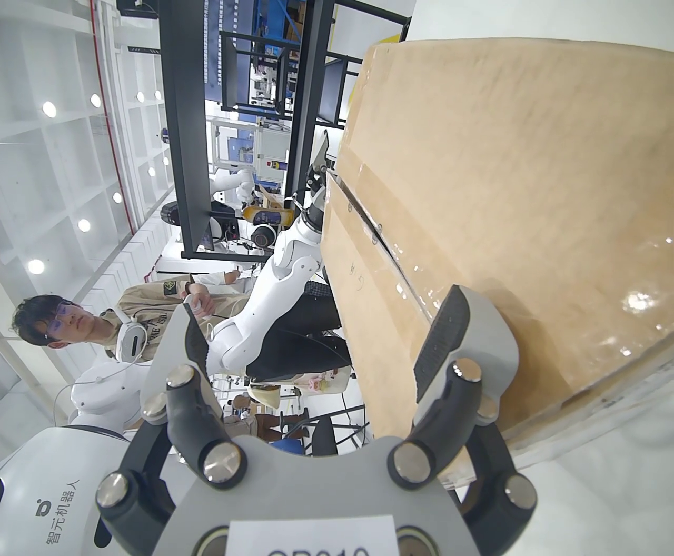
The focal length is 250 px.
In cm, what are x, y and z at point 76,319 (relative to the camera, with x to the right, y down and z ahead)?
(-92.9, 14.5, 87.9)

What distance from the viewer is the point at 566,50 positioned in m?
0.074

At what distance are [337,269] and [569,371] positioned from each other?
230 millimetres

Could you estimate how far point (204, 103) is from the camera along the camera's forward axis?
2.593 feet

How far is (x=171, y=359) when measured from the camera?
82 mm

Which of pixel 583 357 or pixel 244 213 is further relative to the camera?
pixel 244 213

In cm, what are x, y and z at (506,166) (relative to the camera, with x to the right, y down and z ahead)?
(7.1, -4.5, 9.8)

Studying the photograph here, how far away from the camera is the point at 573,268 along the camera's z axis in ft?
0.275

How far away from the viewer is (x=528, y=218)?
0.095 m

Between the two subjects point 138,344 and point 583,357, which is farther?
point 138,344

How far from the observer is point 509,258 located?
0.102 metres

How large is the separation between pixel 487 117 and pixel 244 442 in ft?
0.484

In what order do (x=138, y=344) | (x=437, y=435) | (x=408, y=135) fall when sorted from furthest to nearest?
(x=138, y=344), (x=408, y=135), (x=437, y=435)

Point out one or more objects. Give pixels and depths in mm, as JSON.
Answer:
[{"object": "closed cardboard box", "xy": [500, 158], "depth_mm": 98}]

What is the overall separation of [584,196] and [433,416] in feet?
0.286

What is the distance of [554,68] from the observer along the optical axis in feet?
0.257

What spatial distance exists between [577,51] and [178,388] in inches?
6.42

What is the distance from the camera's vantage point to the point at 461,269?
11.4 cm
